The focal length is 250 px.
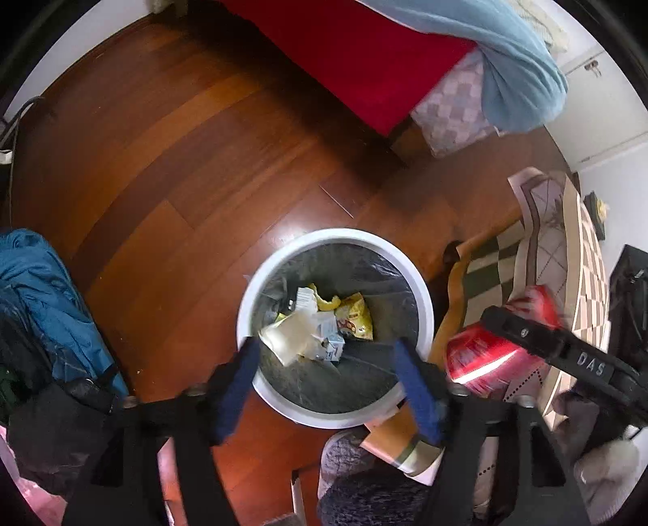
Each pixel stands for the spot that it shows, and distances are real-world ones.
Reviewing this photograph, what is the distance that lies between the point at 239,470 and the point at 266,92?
1.035 meters

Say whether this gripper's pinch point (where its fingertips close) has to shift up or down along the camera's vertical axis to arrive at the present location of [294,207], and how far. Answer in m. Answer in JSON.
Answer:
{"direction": "up", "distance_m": 0.193}

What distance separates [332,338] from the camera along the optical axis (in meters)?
0.442

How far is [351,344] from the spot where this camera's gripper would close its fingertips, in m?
0.330

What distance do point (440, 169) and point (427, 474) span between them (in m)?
0.814

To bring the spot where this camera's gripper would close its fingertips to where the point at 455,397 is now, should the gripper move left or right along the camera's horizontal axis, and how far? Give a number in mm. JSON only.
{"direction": "right", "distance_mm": 47}

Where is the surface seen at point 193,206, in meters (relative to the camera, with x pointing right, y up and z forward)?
(-0.306, 0.159, 0.497)

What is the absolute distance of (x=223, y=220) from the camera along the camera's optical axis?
0.513m

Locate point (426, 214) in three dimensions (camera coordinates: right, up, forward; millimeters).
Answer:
(286, 175, 660)

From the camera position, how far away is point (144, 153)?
0.466 metres

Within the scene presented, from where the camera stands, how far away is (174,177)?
0.487 meters

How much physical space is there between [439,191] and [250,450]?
89.2 centimetres

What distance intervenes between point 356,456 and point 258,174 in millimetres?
686

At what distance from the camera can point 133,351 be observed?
0.419 metres

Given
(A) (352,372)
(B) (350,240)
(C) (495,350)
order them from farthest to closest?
1. (A) (352,372)
2. (B) (350,240)
3. (C) (495,350)

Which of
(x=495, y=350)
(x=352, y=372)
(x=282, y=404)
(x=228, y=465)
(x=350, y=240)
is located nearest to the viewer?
(x=495, y=350)

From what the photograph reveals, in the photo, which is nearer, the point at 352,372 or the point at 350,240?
the point at 350,240

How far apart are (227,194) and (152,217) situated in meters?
0.193

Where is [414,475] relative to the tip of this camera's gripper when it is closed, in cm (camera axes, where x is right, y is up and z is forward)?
(8.2, -15.1, 3.3)

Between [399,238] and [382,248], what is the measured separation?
34.8 cm

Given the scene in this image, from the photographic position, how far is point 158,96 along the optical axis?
481 mm

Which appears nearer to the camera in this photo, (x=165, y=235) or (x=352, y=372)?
(x=352, y=372)

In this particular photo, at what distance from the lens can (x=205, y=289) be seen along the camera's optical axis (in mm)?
487

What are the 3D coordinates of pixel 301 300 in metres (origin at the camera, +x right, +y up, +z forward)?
(-0.042, -0.044, 0.424)

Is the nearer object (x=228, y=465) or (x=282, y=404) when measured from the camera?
(x=282, y=404)

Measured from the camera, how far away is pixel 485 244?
527 mm

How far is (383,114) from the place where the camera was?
0.481 meters
